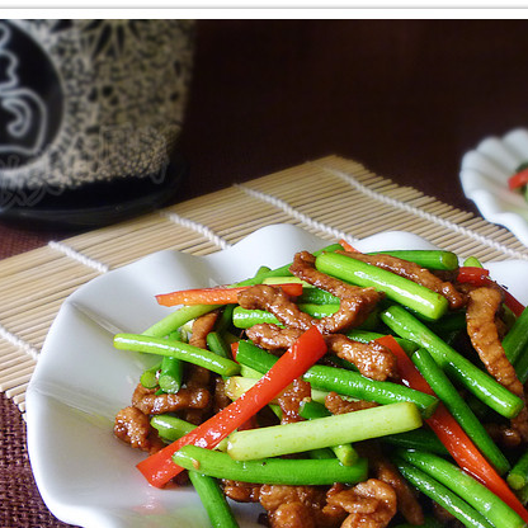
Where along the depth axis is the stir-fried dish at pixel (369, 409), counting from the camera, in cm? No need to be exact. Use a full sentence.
Measured from the camera, the stir-fried dish at pixel (369, 409) is 41 cm away.
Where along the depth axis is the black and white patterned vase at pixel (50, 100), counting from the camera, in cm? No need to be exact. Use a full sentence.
Measured from the camera, the black and white patterned vase at pixel (50, 100) is 58 cm away.
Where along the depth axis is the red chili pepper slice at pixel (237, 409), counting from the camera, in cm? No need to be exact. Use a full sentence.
Measured from the camera, the red chili pepper slice at pixel (237, 409) is 42 cm away.
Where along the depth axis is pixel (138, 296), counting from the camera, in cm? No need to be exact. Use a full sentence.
Measured from the camera, pixel (138, 296) is 49 cm away.
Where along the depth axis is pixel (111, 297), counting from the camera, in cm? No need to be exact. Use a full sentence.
Measured from the camera, pixel (111, 297) is 49 cm away.
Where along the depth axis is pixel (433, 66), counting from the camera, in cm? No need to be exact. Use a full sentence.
Measured from the camera, pixel (433, 66) is 77 cm away.
